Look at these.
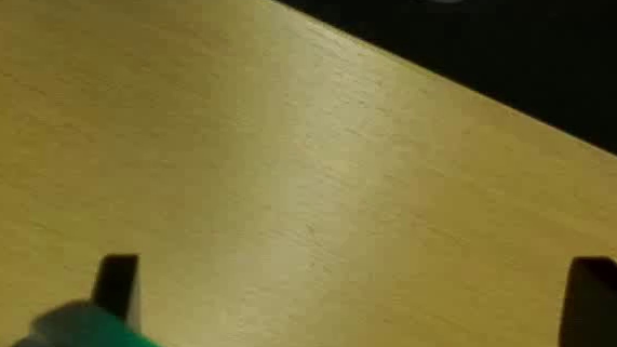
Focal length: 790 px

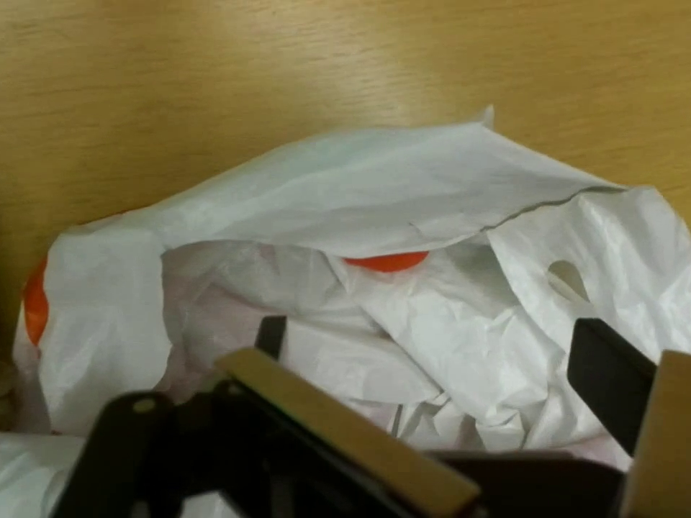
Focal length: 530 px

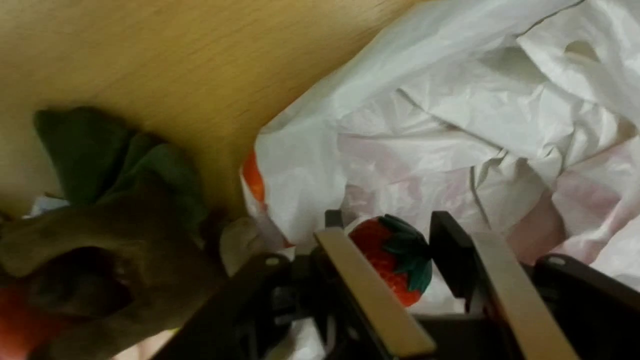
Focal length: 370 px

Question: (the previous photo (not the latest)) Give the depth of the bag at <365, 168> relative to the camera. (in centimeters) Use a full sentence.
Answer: Looking through the camera, the bag at <365, 168> is about 19 centimeters away.

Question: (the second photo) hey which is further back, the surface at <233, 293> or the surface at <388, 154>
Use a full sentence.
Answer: Checking the surface at <233, 293> against the surface at <388, 154>, the farther from the camera turns out to be the surface at <233, 293>.

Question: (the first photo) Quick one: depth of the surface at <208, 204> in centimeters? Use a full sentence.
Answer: The surface at <208, 204> is at a depth of 43 centimeters.

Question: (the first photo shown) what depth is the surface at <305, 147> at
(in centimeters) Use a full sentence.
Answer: The surface at <305, 147> lies at roughly 43 centimeters from the camera.

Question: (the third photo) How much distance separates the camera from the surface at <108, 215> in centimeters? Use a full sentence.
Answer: The range from the camera to the surface at <108, 215> is 24 centimeters.

